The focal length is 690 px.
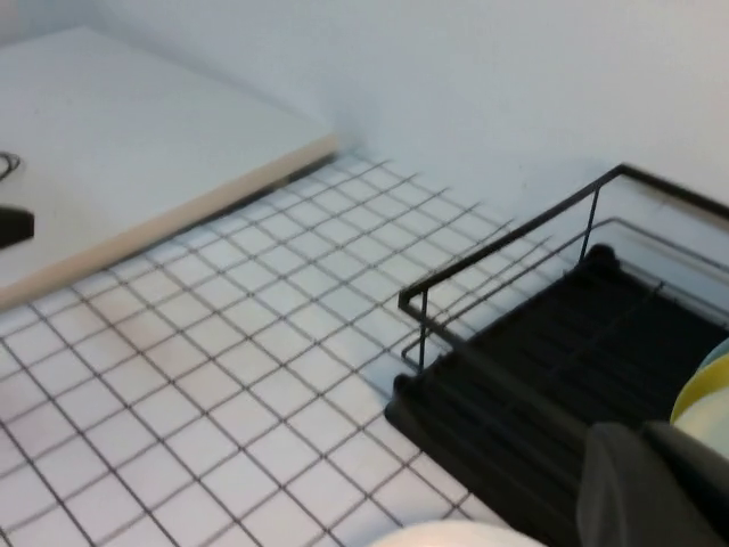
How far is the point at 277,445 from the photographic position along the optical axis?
494 millimetres

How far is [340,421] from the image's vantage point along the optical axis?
1.676 feet

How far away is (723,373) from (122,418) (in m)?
0.405

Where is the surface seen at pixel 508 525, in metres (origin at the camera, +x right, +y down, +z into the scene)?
(0.100, 0.160, 0.453)

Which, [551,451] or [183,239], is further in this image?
[183,239]

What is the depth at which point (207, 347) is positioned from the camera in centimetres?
57.0

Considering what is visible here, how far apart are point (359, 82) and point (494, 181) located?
0.639 feet

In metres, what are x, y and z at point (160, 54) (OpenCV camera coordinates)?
(-0.287, -0.335, 1.021)

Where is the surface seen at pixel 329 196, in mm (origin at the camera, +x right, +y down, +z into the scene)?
(-28, -93, 752)

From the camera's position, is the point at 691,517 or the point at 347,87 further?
the point at 347,87

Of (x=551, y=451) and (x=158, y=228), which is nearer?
(x=551, y=451)

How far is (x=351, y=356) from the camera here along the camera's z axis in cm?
56.4

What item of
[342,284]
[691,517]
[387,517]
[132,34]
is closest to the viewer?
[691,517]

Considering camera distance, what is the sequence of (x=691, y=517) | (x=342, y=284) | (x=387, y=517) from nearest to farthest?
1. (x=691, y=517)
2. (x=387, y=517)
3. (x=342, y=284)

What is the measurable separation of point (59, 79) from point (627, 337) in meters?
0.782

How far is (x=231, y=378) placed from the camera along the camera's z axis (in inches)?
21.38

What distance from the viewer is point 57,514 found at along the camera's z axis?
0.448m

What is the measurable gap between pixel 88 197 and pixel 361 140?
0.314 meters

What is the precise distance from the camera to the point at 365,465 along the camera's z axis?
48.0 centimetres

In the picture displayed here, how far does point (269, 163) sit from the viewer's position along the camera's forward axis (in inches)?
30.00

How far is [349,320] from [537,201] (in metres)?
0.239

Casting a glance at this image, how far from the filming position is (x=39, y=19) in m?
1.099

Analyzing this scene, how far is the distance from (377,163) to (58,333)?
0.400 m
